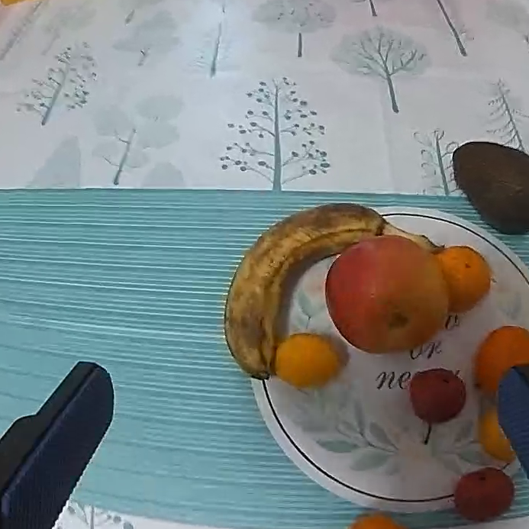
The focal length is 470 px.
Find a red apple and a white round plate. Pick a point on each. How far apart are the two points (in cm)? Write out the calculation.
Red apple: pixel (385, 288), depth ≈ 24.3 cm
White round plate: pixel (355, 437), depth ≈ 25.2 cm
Difference across the image ≈ 8.9 cm
Depth difference = 25.2 - 24.3 = 0.9 cm
Distance = √(difference across the image² + depth difference²) = √(8.9² + 0.9²) = 8.9 cm
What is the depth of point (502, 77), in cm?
41.8
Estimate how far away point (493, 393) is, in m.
0.246
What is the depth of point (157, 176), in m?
0.351
